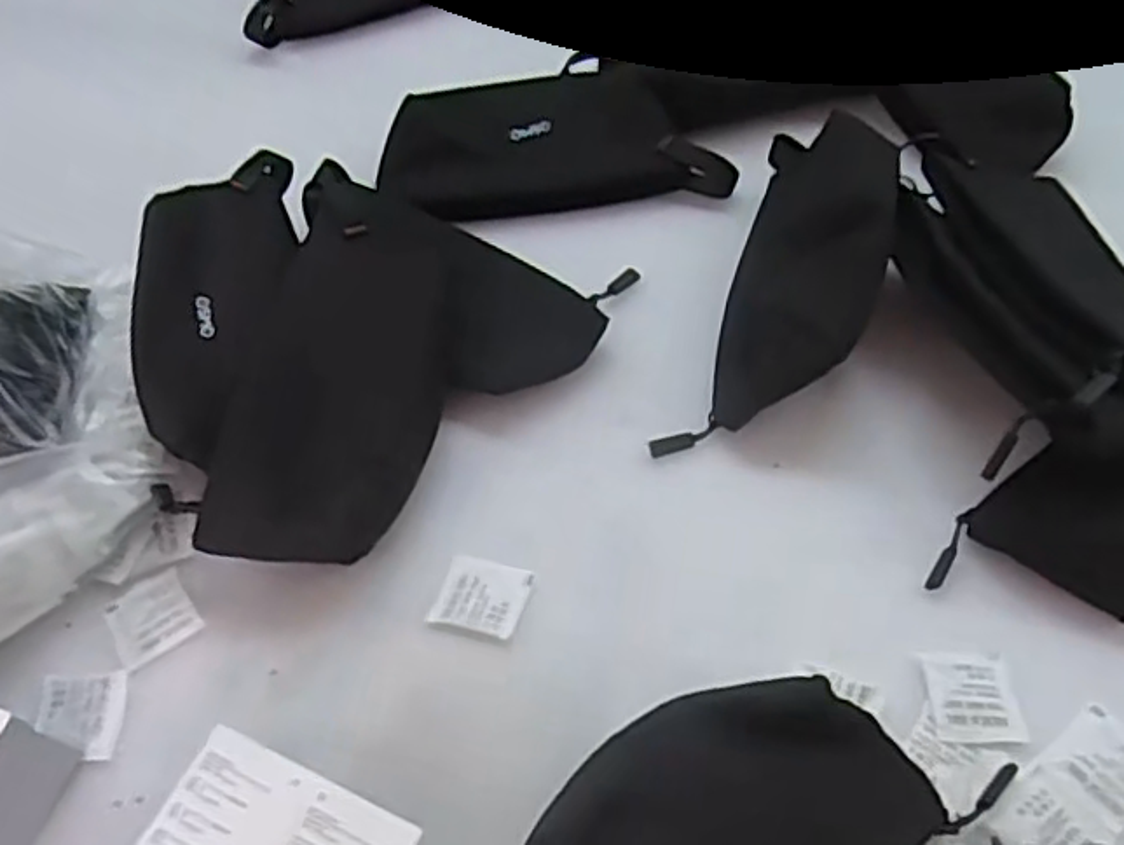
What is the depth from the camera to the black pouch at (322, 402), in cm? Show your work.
Opposite edges: (408, 239), (274, 561)
True size parallel to the image plane: about 17.8 cm
Size in the image = sqrt((408 - 274)^2 + (561 - 239)^2) = 349 px
Focal length: about 990 px
Distance from the camera = focal length * true size / size in the image = 990 * 17.8 / 349 = 50.5 cm
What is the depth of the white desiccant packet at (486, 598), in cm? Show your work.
Opposite edges: (440, 588), (524, 608)
True size parallel to the image plane: about 4.1 cm
Size in the image = sqrt((524 - 440)^2 + (608 - 588)^2) = 86 px
Distance from the camera = focal length * true size / size in the image = 990 * 4.1 / 86 = 47.2 cm
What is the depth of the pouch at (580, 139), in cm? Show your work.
Opposite edges: (376, 184), (712, 152)
True size parallel to the image plane: about 21.5 cm
Size in the image = sqrt((712 - 376)^2 + (184 - 152)^2) = 338 px
Distance from the camera = focal length * true size / size in the image = 990 * 21.5 / 338 = 63.0 cm
